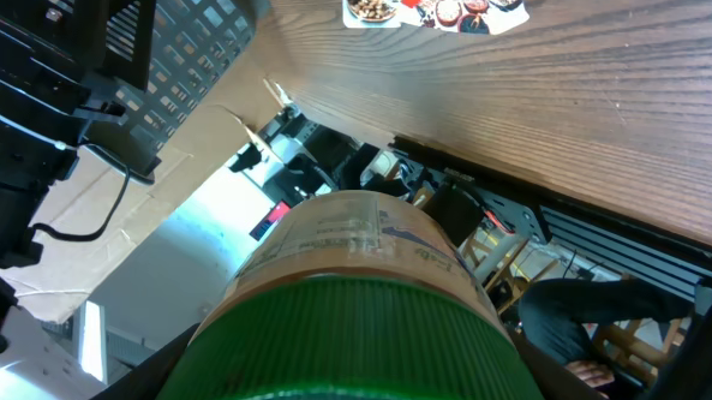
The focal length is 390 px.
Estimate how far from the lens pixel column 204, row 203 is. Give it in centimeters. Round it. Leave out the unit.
373
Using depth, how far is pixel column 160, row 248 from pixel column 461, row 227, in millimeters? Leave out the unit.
3650
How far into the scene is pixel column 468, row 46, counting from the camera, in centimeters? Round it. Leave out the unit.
29
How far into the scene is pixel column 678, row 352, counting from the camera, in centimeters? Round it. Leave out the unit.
28
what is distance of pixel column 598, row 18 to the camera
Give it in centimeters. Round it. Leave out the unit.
20
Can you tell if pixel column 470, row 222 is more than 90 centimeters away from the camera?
nope
